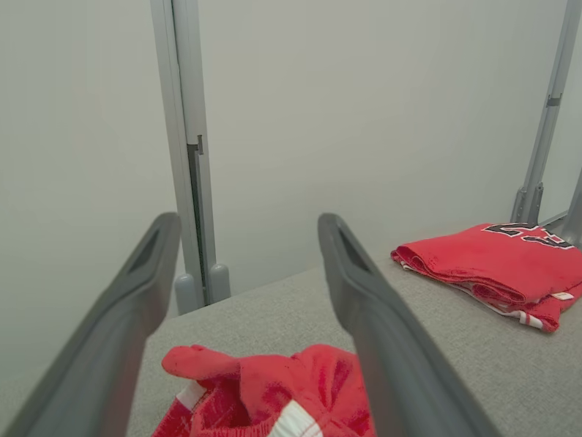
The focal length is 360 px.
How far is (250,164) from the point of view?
677mm

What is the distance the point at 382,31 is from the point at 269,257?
0.52 m

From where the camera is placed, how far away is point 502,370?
12.83 inches

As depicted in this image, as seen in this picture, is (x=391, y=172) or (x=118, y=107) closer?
(x=118, y=107)

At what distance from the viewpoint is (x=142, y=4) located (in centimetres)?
48.4

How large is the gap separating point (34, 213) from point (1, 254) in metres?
0.08

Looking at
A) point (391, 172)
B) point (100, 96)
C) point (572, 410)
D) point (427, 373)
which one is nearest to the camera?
point (427, 373)

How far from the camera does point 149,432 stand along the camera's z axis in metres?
0.27

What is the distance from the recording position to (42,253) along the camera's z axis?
0.53 m

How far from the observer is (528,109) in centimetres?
108.9

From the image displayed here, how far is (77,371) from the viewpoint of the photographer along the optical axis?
0.06 m

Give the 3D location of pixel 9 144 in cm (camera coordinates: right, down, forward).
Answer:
(-39.1, -10.2, 45.9)

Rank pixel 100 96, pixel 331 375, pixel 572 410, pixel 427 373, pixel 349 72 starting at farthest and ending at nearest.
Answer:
pixel 349 72, pixel 100 96, pixel 572 410, pixel 331 375, pixel 427 373

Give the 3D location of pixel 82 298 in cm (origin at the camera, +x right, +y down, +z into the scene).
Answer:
(-35.7, 13.9, 59.3)

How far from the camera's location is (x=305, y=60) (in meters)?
0.66

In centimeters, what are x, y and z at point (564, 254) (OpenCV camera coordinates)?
(33.5, 4.3, 46.7)

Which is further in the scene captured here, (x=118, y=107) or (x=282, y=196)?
(x=282, y=196)

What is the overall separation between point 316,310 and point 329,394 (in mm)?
220

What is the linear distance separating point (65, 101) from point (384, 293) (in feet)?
1.82

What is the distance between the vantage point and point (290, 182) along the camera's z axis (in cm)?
73.9

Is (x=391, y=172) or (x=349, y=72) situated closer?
(x=349, y=72)

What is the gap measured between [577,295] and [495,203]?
843 millimetres
